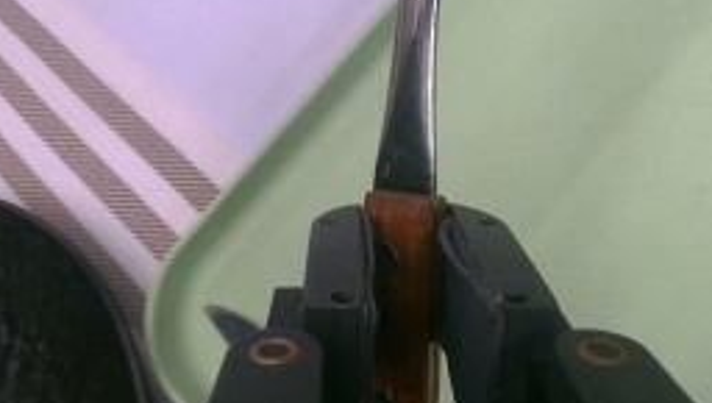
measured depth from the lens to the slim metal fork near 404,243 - 9.7 cm.
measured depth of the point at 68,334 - 19.4 cm.
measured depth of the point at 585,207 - 18.1 cm.
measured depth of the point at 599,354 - 6.9 cm.
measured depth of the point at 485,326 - 7.7 cm.
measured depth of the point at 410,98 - 10.5 cm.
